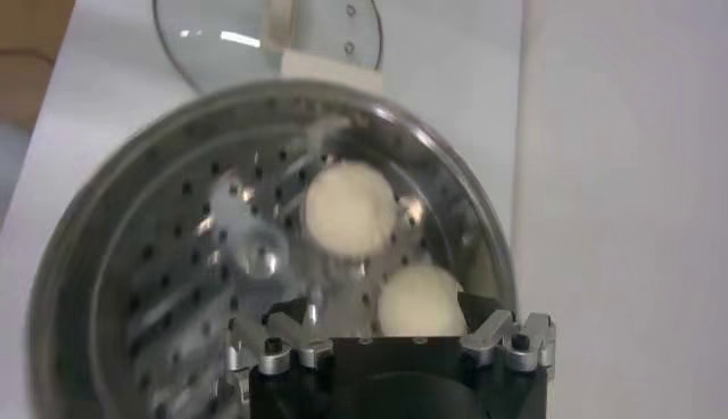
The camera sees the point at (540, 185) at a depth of 52.9 cm.
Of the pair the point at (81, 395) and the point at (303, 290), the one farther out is the point at (303, 290).
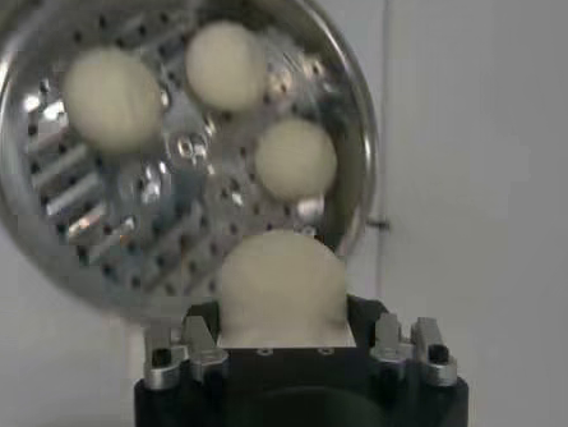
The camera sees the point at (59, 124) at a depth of 31.8 cm.
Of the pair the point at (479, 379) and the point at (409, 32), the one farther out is the point at (409, 32).
